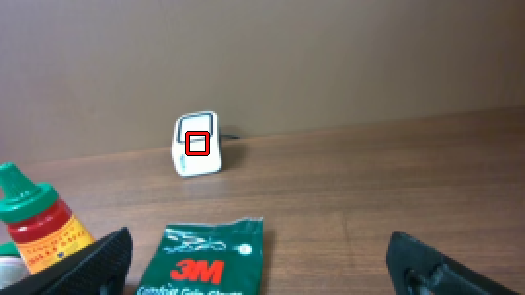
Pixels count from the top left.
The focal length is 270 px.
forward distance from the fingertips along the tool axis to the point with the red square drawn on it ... 38.6 centimeters
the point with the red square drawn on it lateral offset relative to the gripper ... Left by 12.1 centimeters
